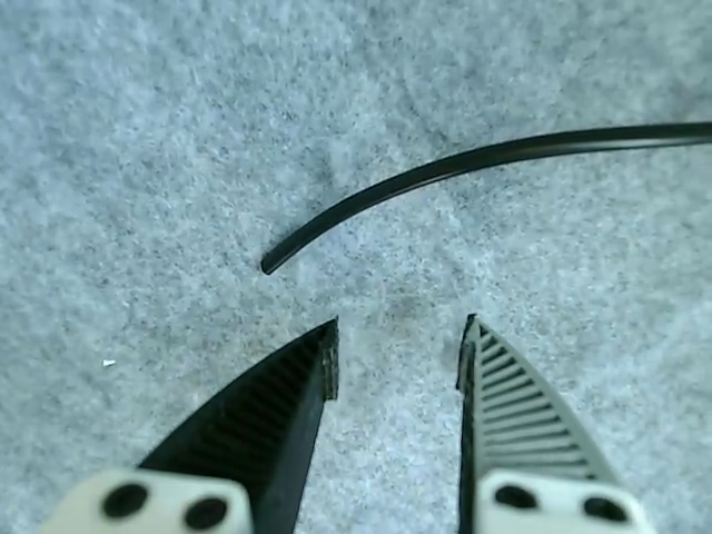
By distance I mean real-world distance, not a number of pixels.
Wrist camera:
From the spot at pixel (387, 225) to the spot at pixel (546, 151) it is 4 cm.
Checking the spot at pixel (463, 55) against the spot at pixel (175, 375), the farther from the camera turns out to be the spot at pixel (175, 375).
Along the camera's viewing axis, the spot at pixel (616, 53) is 11 cm out.
